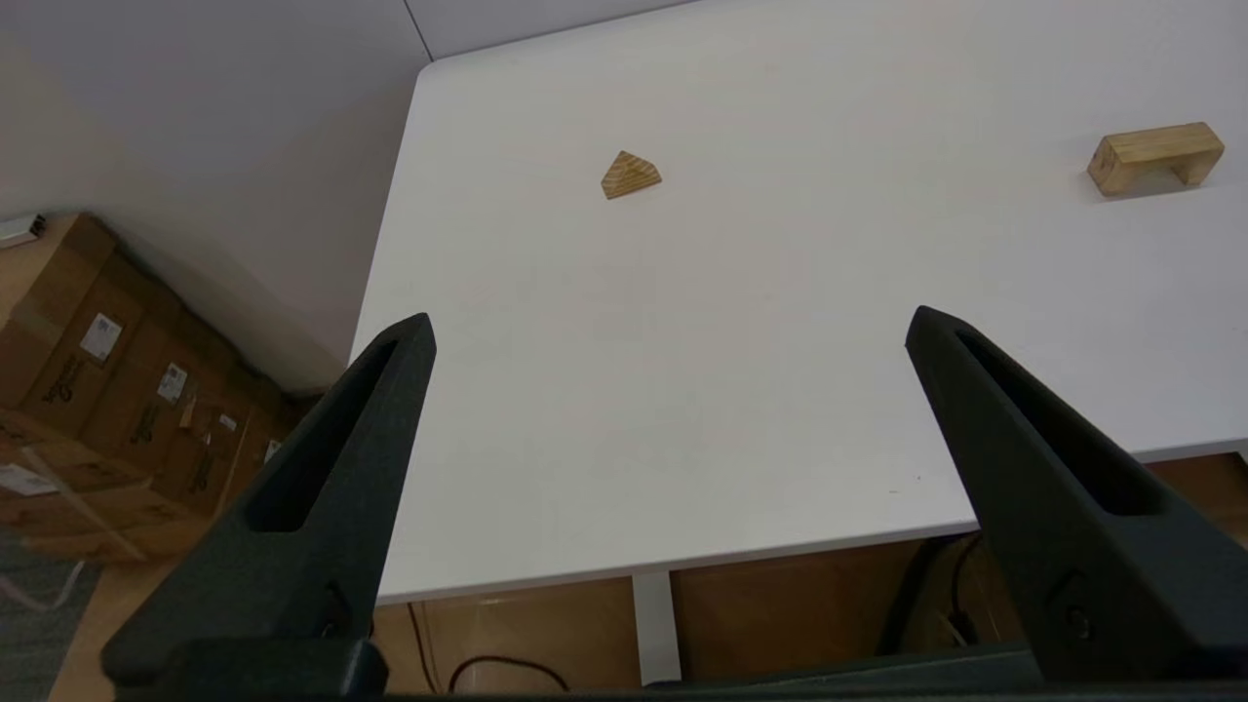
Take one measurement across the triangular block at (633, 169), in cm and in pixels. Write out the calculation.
Physical size ≈ 4.4 cm
Edge pixels: (601, 180), (651, 163)
Size in pixels = √((651 - 601)² + (180 - 163)²) = 53 px
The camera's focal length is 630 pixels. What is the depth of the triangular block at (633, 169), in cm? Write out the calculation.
Depth = focal length × physical size / size in pixels = 630 × 4.4 / 53 = 52.3 cm
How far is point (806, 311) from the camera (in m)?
0.425
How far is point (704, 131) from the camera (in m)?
0.551
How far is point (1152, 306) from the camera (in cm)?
38.2
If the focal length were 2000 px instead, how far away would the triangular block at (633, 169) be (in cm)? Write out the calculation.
Depth = focal length × physical size / size in pixels = 2000 × 4.4 / 53 = 166.0 cm
